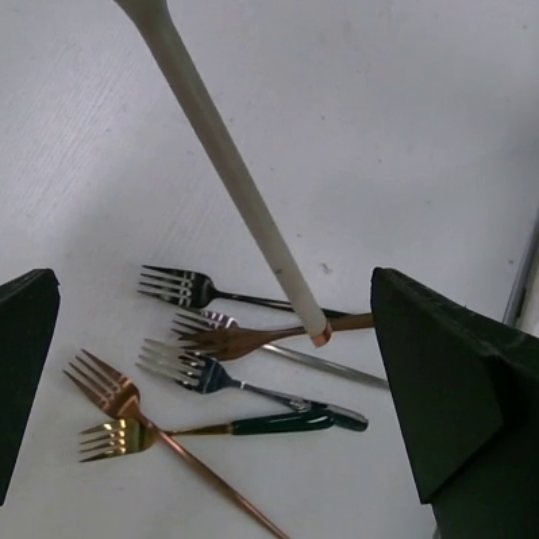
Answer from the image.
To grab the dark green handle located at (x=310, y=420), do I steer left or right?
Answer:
right
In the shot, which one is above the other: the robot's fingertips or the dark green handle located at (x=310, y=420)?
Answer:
the robot's fingertips
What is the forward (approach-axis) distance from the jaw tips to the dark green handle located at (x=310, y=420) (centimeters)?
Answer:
5.2 cm
